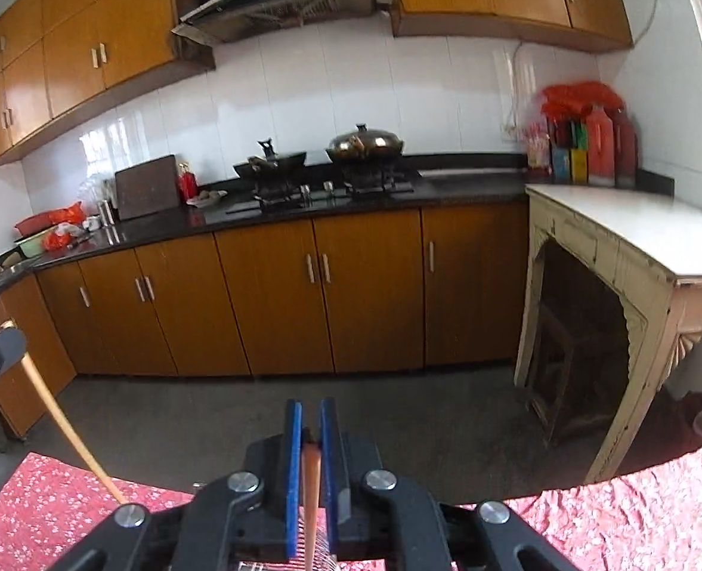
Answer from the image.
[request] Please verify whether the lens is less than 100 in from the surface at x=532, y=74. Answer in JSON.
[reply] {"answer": true}
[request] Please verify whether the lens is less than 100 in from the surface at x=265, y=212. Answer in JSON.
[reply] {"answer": true}
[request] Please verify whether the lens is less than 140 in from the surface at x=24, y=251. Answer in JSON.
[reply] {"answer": true}
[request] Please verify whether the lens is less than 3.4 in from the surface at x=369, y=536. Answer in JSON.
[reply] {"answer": true}
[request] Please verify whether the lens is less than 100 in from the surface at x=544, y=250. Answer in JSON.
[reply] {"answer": true}
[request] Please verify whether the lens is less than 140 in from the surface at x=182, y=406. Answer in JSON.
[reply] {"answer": true}
